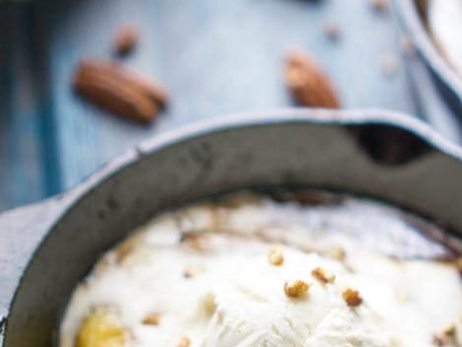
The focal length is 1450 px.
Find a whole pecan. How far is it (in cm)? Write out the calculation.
Location: (119, 90)
Opposite edges: (74, 72), (163, 107)
Size in pixels = √((163 − 74)² + (107 − 72)²) = 96 px
True size ≈ 3.3 cm
Depth = focal length × true size ÷ size in pixels = 1450 × 3.3 ÷ 96 = 49.8 cm
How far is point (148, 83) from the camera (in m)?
0.500
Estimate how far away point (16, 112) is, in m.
0.498
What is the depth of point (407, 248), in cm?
43.2
